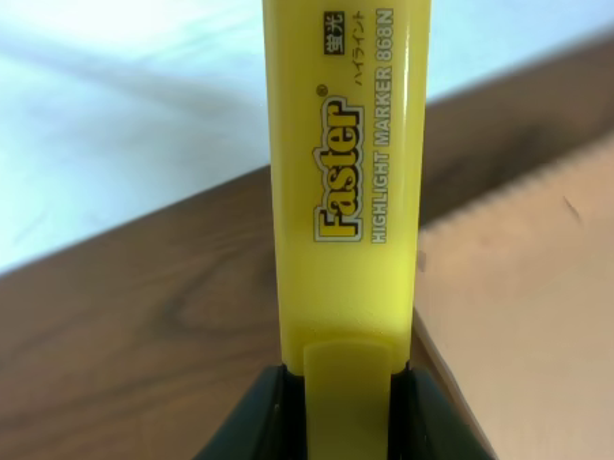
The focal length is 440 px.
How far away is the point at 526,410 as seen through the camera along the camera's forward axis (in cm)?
19.7

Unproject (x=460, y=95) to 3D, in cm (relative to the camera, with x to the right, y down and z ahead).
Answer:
(14.6, -12.7, 41.0)

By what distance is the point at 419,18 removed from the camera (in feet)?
0.205

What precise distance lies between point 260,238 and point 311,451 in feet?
0.977

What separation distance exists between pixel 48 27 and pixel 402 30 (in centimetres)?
28.9

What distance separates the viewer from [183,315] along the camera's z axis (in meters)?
0.350

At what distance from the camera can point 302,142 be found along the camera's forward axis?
6.5 cm

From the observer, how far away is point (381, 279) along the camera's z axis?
0.070 metres

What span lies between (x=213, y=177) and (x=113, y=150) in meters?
0.083

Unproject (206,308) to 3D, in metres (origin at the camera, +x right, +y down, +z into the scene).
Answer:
(-0.077, 0.061, 0.351)

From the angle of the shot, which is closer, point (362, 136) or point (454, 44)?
point (362, 136)

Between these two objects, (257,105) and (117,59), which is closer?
(117,59)

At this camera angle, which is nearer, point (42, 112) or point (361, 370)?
point (361, 370)

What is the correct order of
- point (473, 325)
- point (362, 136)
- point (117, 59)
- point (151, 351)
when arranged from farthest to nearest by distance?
point (151, 351) > point (117, 59) > point (473, 325) > point (362, 136)

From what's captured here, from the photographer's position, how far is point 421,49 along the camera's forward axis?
6.4 cm

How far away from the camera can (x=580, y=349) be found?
0.207 metres

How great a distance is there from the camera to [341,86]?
63 millimetres

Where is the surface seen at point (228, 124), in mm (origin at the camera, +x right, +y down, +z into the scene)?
(-61, -83, 355)

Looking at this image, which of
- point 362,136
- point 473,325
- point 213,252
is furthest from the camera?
point 213,252

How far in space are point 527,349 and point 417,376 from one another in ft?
0.512

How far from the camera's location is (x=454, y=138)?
15.36 inches

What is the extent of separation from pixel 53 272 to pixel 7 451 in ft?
0.438

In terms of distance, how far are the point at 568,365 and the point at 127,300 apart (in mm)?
313
